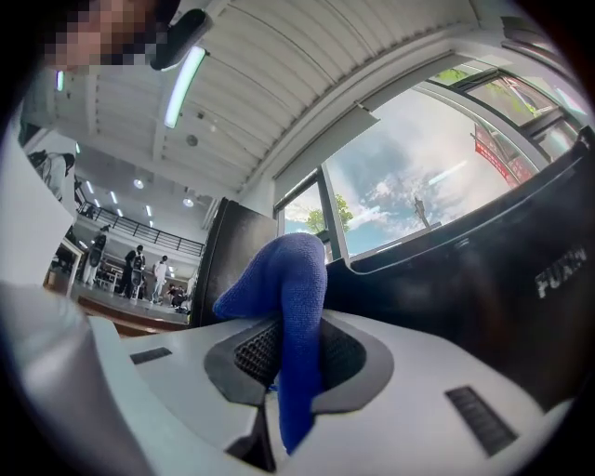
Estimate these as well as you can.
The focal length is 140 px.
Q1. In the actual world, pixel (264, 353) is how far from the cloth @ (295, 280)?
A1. ~0.05 m.

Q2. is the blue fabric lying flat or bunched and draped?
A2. it's draped and folded over, not lying flat.

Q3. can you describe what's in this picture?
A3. it's a fisheye view of a blue cloth held up by a gripper in front of a black surface, with big windows and a few people in a large room behind.

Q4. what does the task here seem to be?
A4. it looks like a gripper is picking up or handling a blue cloth.

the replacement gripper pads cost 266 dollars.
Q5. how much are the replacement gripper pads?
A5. 266 dollars

